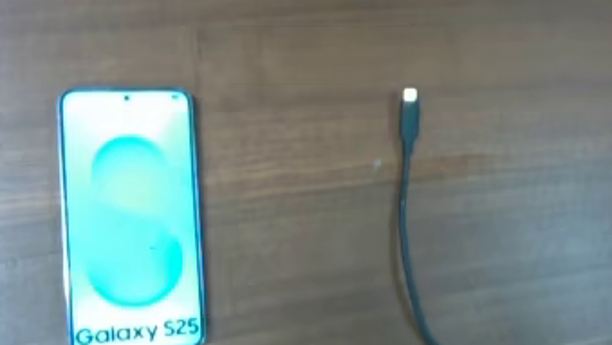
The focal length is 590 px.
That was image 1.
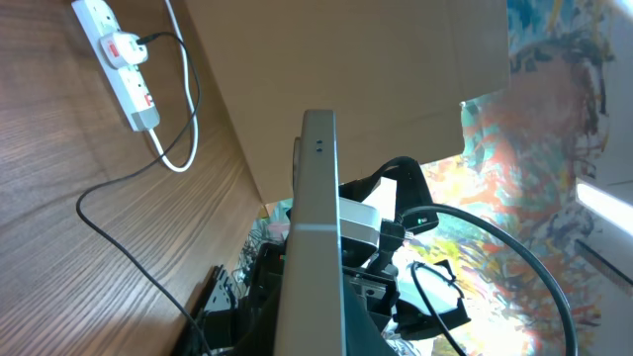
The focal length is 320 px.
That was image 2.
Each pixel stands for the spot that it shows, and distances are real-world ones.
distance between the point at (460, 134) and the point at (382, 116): 0.24 m
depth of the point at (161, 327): 0.50 m
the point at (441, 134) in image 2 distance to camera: 0.96 m
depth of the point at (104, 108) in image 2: 0.48 m
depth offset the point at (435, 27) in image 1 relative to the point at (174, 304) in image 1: 0.07 m
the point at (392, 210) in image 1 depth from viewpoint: 0.37 m
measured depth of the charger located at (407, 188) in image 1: 0.37 m
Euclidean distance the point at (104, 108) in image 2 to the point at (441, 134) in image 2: 0.84 m
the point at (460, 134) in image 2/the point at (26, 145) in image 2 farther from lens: the point at (460, 134) in image 2
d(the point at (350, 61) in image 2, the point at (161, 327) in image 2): 0.75 m
